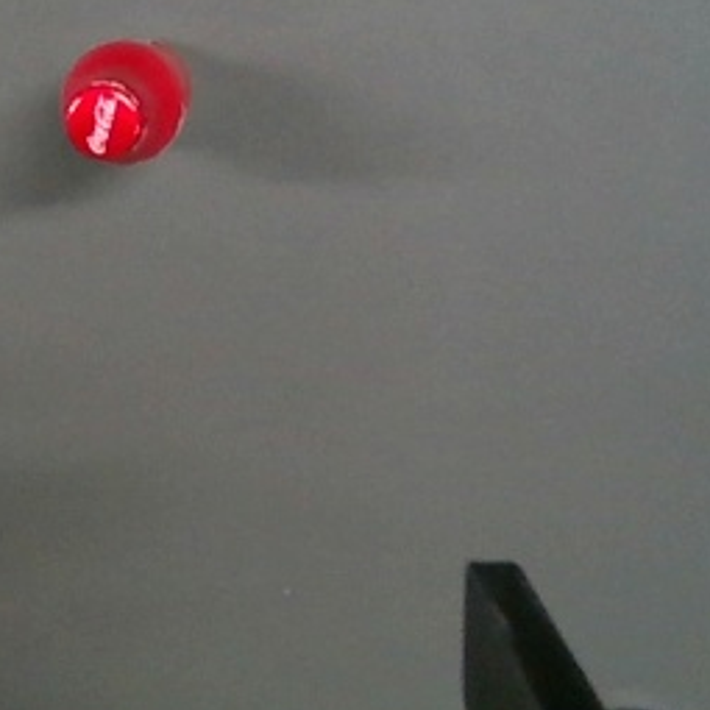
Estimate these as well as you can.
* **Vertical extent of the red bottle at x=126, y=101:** 16 cm.
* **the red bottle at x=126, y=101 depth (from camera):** 41 cm.
